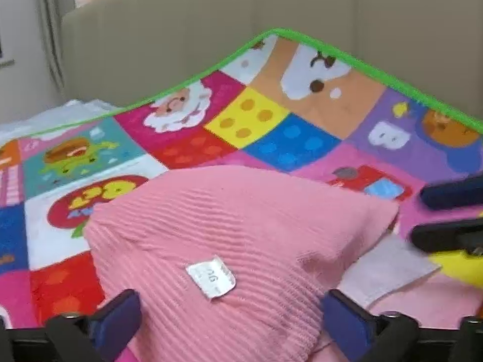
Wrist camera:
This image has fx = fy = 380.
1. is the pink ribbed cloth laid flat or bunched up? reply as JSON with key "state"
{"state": "bunched up"}
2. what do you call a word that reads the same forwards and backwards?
a palindrome
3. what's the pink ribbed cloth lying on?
It's lying on a colorful patchwork-style mat with cartoon pictures.
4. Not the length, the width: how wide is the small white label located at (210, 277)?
1.5 cm.
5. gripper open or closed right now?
open
